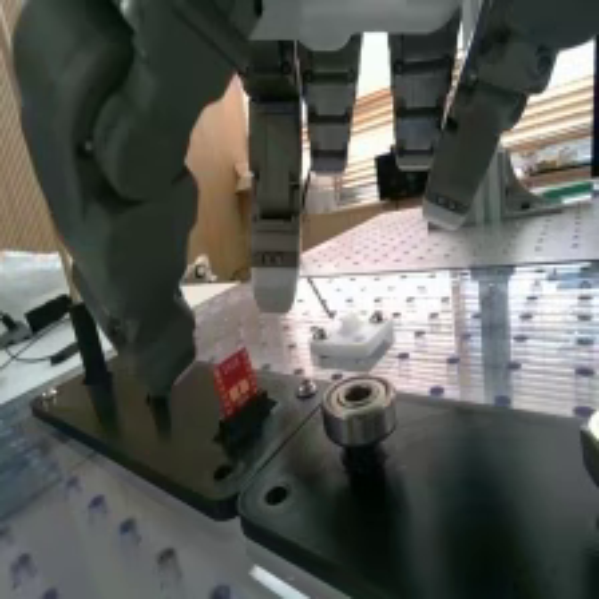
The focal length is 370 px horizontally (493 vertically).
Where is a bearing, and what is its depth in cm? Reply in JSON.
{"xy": [359, 410], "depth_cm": 11.1}
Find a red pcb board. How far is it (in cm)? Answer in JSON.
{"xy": [233, 381], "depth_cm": 15.4}
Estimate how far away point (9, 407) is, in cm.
26.4
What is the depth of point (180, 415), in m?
0.17
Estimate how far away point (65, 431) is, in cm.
20.4
